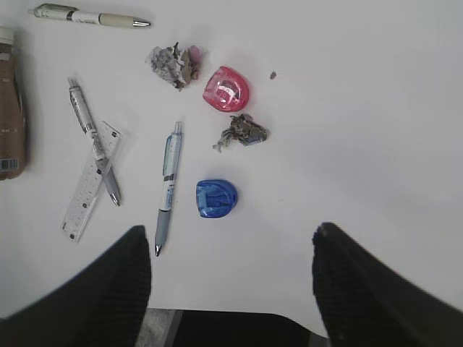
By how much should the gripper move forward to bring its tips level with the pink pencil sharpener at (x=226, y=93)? 22.4 cm
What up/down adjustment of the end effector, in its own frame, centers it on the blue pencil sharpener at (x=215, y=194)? down 10.2 cm
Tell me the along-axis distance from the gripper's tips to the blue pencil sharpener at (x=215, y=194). 20.3 cm
